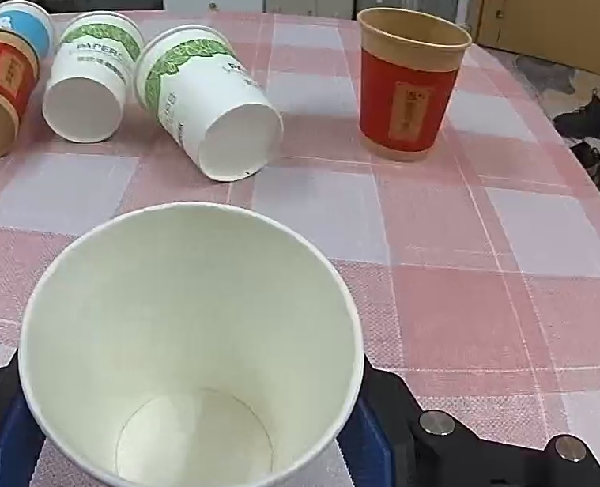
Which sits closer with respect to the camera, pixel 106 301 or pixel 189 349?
pixel 106 301

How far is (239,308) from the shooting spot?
13.5 centimetres

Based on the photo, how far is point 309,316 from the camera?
12.0 cm

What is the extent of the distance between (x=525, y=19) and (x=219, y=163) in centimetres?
224.0

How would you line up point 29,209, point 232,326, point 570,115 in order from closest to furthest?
point 232,326
point 29,209
point 570,115

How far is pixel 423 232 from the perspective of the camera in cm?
26.5

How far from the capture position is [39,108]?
328mm

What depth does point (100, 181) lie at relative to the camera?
268mm

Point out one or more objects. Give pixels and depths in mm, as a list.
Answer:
- blue-printed white paper cup (190, 359): 148 mm

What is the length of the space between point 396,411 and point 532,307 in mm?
173

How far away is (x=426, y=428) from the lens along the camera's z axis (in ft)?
0.278

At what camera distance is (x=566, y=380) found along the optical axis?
198 mm

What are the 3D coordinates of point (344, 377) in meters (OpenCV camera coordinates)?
(0.010, 0.028, 0.099)

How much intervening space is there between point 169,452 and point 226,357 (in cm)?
3.7

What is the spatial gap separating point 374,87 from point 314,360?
217 mm

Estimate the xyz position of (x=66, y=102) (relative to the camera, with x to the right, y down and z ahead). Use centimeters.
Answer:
(-14.5, -9.0, 27.2)

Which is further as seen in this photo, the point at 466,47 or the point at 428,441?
the point at 466,47

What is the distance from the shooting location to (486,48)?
2031mm
